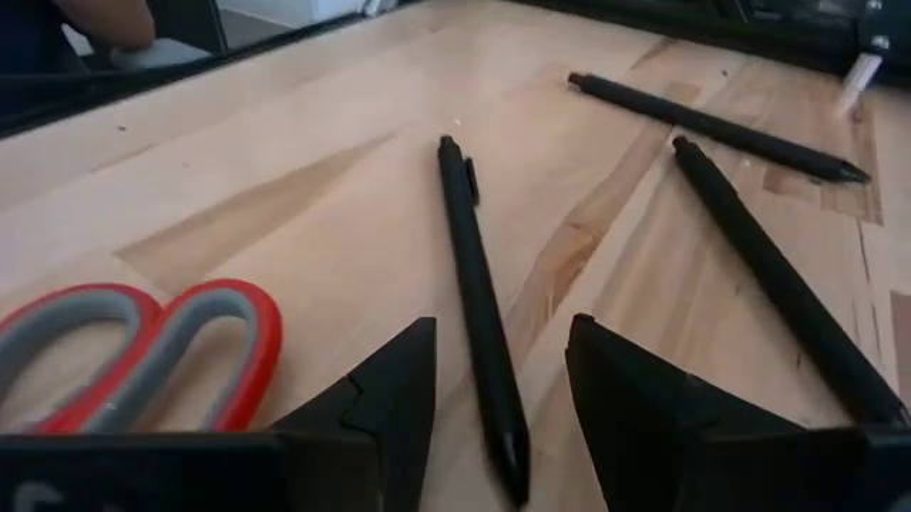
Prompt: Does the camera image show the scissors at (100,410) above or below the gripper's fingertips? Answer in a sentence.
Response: In the camera image, the scissors at (100,410) is below the gripper's fingertips.

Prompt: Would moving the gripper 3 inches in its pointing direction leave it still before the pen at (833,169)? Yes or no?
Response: yes

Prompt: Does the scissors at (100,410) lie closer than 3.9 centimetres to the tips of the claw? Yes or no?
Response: no

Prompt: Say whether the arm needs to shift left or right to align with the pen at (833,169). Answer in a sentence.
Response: The pen at (833,169) is positioned to the gripper's right.

